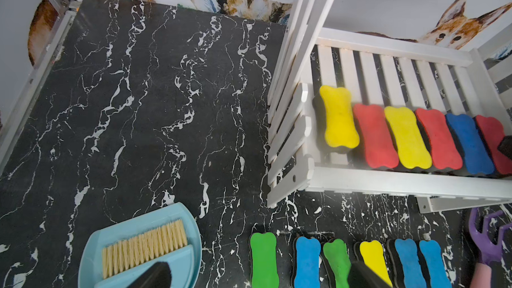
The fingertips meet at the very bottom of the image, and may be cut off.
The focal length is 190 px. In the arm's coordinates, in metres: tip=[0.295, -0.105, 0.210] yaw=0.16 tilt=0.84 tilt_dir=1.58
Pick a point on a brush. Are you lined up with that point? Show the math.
Brush: pixel (136, 257)
Where the gripper would land if lowered vertically: (238, 252)
Gap right in the picture ≈ -0.136 m
Gap up in the picture ≈ -0.004 m
Picture right, in the arm's axes = (cos(yaw), sin(yaw)) = (cos(0.16), sin(0.16)) = (0.987, 0.159)
Picture up, in the arm's axes = (-sin(yaw), cos(yaw)) = (-0.159, 0.987)
Move = gap right × picture right + gap up × picture up = -0.136 × (0.987, 0.159) + (-0.004) × (-0.159, 0.987) = (-0.134, -0.026) m
New position = tip + move = (0.295, -0.105) + (-0.134, -0.026) = (0.161, -0.131) m
Length of the move = √((-0.134)² + (-0.026)²) = 0.136 m
Lined up (within 0.02 m)? 0.136 ≥ 0.02, so no
